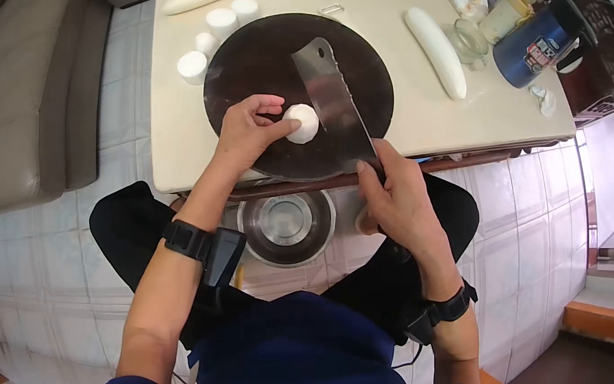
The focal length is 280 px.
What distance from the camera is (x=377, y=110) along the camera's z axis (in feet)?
1.415

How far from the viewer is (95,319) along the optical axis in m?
0.814

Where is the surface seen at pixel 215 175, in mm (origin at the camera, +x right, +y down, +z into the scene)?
(-106, -20, 310)

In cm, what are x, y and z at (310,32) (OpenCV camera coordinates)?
(1.6, -28.1, 43.5)

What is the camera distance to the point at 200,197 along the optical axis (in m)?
0.304

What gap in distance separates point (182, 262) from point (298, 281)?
0.641 meters

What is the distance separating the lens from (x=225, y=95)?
0.413 m

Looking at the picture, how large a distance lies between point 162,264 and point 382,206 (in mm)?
244

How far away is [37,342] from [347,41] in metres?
1.837

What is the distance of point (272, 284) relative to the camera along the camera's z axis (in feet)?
2.790

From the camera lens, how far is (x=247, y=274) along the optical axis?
83.9 centimetres

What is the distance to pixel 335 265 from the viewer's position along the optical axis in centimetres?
92.0

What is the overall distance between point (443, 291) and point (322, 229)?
2.043 feet

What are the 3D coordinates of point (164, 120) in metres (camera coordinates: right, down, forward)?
(-0.250, -0.131, 0.435)

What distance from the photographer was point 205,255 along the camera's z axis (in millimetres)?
299

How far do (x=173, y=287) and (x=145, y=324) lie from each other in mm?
57

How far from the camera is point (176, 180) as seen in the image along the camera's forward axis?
426 mm

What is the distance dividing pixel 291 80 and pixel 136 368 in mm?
451
